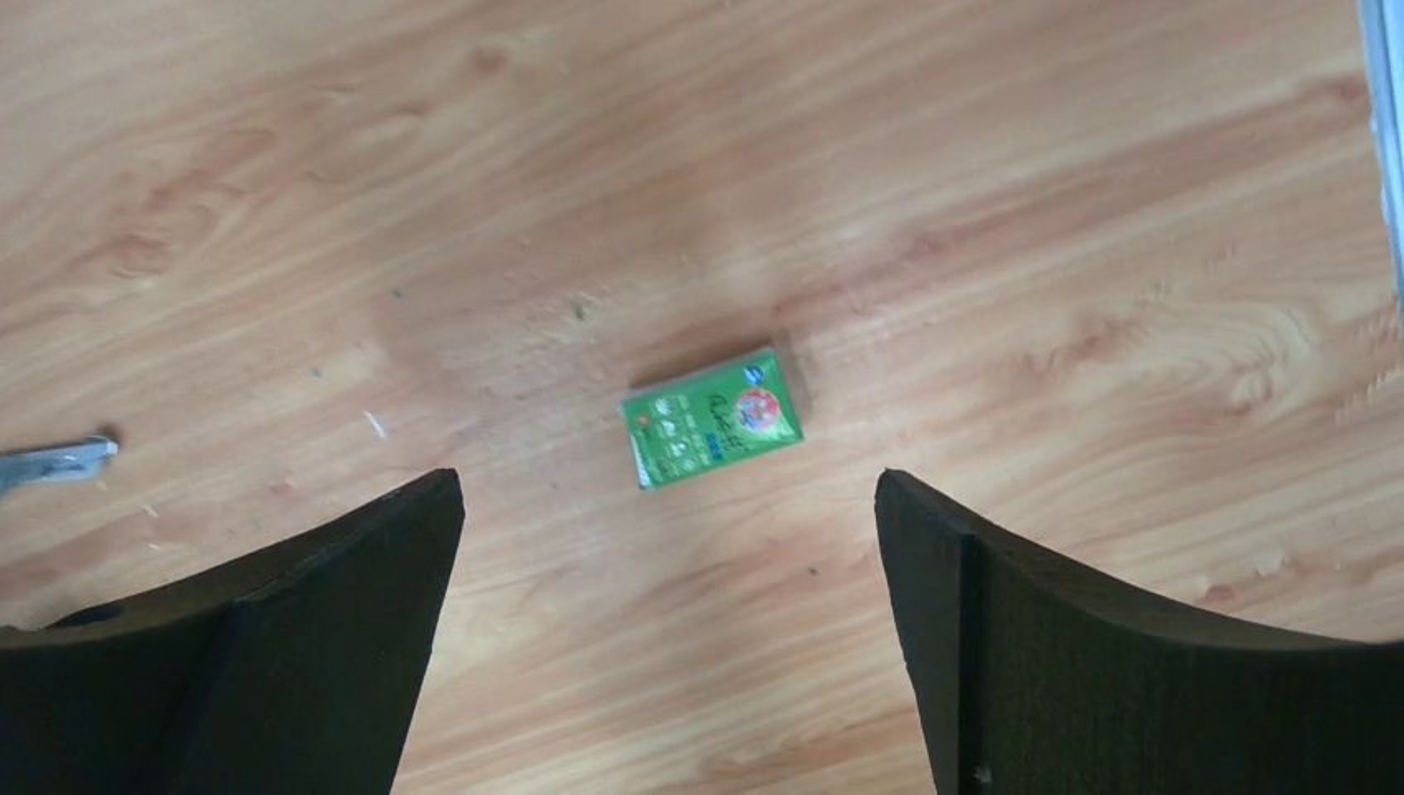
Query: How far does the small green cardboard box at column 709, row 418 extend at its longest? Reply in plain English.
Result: I make the small green cardboard box at column 709, row 418 about 57 mm.
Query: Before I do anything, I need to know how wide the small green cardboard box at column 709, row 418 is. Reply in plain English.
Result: Around 34 mm, I'd say.
